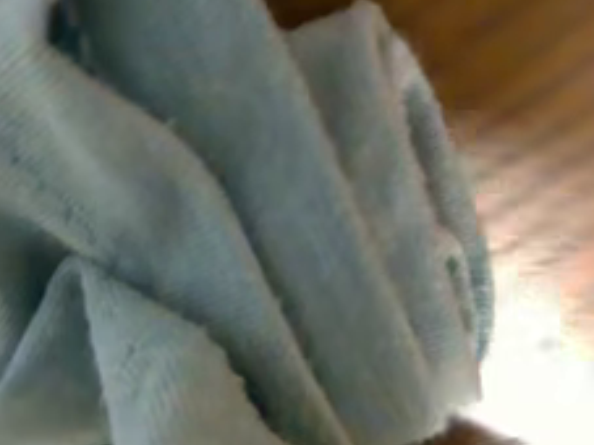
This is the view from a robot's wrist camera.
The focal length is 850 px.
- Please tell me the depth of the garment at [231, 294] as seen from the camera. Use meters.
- 0.080 meters
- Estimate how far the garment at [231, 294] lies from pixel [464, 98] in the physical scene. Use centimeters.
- 3.1 centimeters
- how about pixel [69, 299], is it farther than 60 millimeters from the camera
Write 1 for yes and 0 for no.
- 1
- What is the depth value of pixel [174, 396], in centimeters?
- 7.4 centimeters
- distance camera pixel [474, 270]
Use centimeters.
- 9.3 centimeters
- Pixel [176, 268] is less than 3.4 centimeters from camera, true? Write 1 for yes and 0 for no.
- 0
